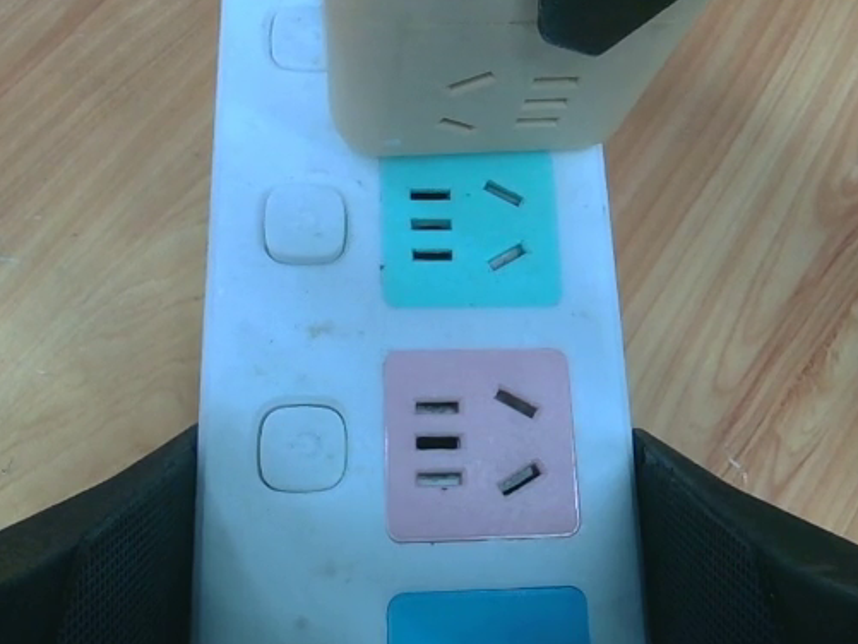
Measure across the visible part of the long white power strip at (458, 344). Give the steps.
Real size ~ 7.5 cm
Endpoints: (202, 344), (622, 344)
Size in the image = 622 - 202 = 420 px
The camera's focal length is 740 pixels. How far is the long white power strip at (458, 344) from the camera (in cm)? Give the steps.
Depth = focal length * real size / size in the image = 740 * 7.5 / 420 = 13.2 cm
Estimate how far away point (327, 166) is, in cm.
14.0
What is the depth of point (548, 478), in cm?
12.8
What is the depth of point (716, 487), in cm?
11.2
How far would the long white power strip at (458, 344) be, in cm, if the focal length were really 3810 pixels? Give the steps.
Depth = focal length * real size / size in the image = 3810 * 7.5 / 420 = 68.0 cm
